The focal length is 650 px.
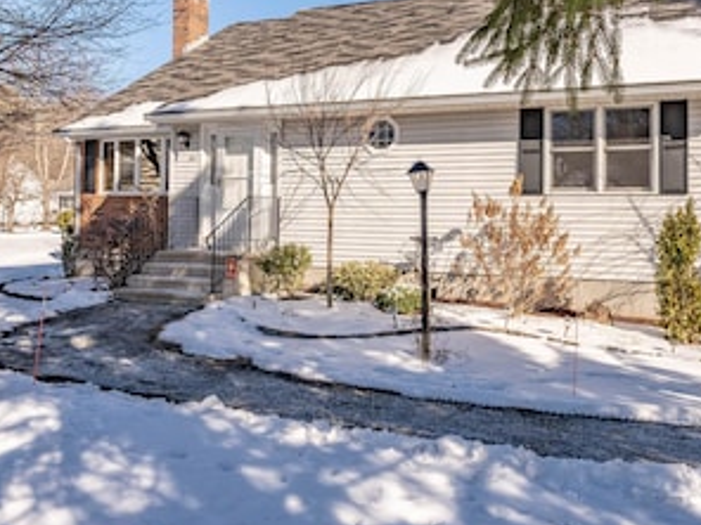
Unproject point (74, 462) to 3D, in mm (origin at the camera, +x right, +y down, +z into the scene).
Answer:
(-1820, 1311, 4767)

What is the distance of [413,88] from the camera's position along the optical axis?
1117 centimetres

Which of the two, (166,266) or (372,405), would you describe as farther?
(166,266)

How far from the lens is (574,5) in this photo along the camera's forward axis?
9.69ft

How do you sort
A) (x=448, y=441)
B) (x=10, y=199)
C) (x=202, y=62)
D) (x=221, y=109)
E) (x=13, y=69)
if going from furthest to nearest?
(x=10, y=199)
(x=202, y=62)
(x=221, y=109)
(x=13, y=69)
(x=448, y=441)

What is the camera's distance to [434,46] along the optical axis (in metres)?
12.4

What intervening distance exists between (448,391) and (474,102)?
5515 millimetres

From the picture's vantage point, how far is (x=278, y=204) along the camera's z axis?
12.8m

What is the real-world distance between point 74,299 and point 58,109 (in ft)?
19.3

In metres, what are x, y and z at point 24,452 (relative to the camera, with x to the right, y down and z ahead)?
(-2.23, 1.29, 4.97)

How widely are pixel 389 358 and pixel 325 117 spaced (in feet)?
17.9

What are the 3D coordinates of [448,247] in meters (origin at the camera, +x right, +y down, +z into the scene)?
(1.73, -0.30, 11.18)

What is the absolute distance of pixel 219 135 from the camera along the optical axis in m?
13.3

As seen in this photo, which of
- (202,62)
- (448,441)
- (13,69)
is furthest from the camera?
(202,62)

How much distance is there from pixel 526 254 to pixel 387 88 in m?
4.05

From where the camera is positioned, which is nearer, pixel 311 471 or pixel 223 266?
pixel 311 471

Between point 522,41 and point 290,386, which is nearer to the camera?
point 522,41

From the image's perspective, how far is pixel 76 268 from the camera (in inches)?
606

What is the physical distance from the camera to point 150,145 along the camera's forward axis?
1520 cm

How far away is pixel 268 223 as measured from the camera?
509 inches

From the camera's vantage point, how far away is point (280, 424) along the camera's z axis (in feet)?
18.0

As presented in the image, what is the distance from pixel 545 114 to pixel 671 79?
80.6 inches

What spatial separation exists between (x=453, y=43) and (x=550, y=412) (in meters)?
8.42
